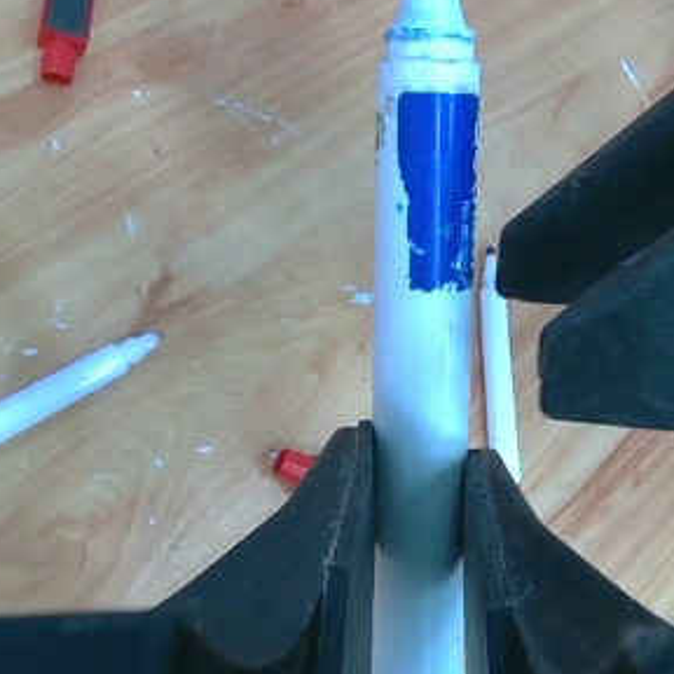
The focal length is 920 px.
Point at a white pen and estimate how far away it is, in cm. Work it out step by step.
Location: (424, 246)
Edges: (375, 311), (471, 313)
Span in the image = √((471 − 375)² + (313 − 311)²) = 96 px
Actual span ≈ 1.4 cm
Distance from the camera = focal length × actual span / span in the image = 920 × 1.4 / 96 = 13.4 cm
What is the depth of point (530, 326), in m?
0.33
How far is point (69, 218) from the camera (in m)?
0.25
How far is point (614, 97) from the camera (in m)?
0.36
